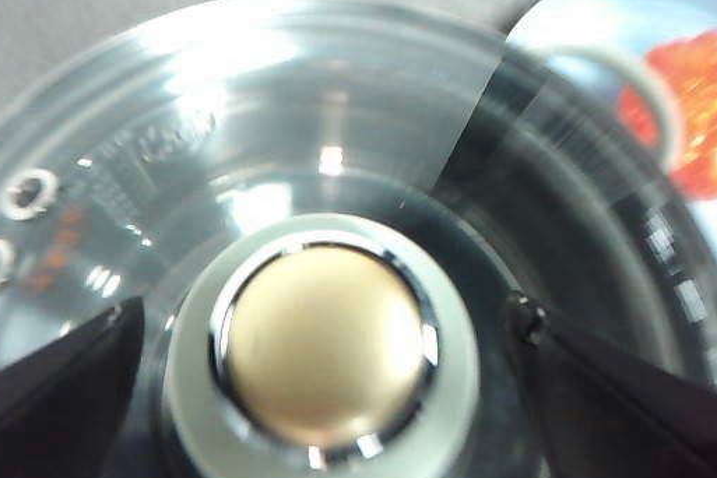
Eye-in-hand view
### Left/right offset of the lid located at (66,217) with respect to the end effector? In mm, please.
left: 85 mm

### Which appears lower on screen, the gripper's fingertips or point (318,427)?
point (318,427)

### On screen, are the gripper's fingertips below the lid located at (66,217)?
yes

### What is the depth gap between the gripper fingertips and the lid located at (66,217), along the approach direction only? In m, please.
roughly 0.077 m

